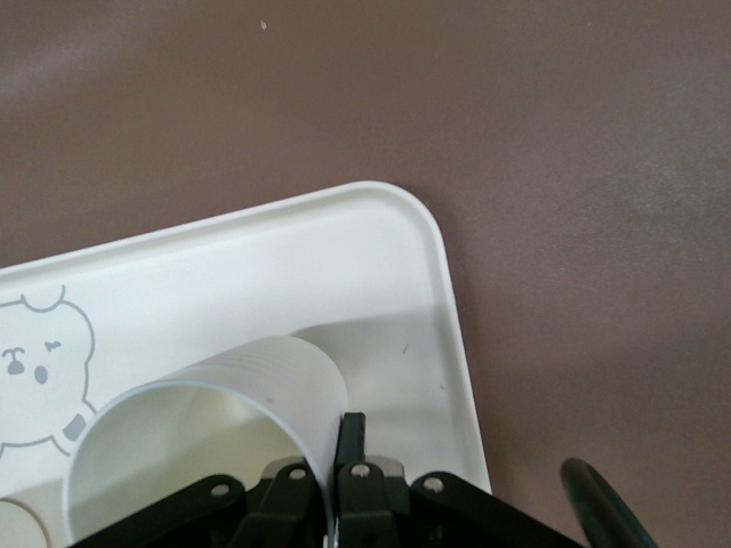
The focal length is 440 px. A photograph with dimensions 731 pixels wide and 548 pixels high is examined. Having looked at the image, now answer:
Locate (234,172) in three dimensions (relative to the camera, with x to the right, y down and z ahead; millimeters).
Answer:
(-65, -50, 215)

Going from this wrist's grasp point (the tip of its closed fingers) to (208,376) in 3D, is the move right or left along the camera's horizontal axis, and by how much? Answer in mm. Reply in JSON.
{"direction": "left", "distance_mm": 35}

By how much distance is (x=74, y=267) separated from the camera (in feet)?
0.757

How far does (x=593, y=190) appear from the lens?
0.184 meters

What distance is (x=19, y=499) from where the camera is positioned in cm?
23.8

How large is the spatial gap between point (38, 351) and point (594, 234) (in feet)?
0.931

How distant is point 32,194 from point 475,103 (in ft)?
0.775

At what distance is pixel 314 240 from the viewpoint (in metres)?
0.204

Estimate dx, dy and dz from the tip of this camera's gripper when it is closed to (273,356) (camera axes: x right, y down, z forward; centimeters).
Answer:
(-2.3, -3.0, -0.4)

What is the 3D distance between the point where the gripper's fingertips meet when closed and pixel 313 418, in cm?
3.4

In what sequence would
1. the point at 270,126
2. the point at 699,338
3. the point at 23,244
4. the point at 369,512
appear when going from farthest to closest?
the point at 23,244 → the point at 270,126 → the point at 699,338 → the point at 369,512

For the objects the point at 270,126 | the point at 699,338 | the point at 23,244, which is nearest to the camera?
the point at 699,338

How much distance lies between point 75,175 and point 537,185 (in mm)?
233

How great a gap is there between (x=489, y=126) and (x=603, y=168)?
5.1cm

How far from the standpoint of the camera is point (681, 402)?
0.582 ft

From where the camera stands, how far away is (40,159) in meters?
0.237

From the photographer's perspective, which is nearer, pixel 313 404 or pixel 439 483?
pixel 439 483

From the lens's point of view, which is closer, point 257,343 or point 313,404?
point 313,404

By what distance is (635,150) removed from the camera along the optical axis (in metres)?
0.181

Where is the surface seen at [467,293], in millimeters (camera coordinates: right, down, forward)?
(44, 8, 194)

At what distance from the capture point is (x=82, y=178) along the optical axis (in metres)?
0.232

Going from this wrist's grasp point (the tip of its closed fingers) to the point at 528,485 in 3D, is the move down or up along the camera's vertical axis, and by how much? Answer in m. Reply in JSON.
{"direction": "down", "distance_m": 0.031}

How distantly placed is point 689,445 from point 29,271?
1.060 feet

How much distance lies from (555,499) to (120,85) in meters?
0.288

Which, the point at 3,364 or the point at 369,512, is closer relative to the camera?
the point at 369,512

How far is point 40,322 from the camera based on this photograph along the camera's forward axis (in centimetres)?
23.6

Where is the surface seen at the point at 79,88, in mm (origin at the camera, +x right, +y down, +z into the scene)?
(-153, -99, 232)
